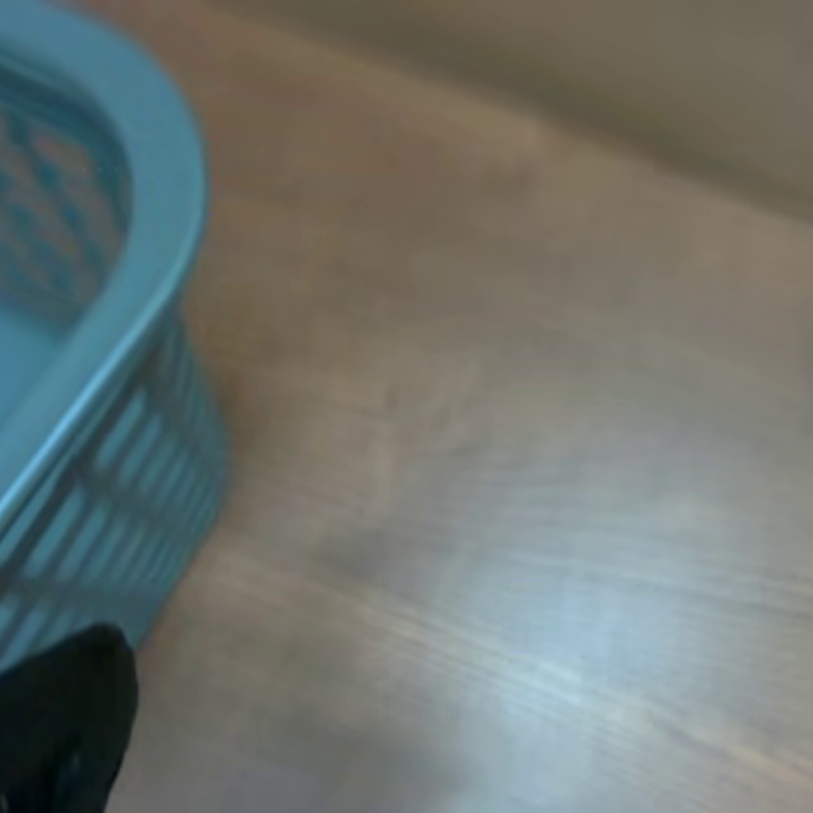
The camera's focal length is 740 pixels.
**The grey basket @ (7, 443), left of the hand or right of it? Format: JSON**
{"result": "left"}

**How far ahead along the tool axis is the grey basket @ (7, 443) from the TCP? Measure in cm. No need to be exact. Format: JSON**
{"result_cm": 7}

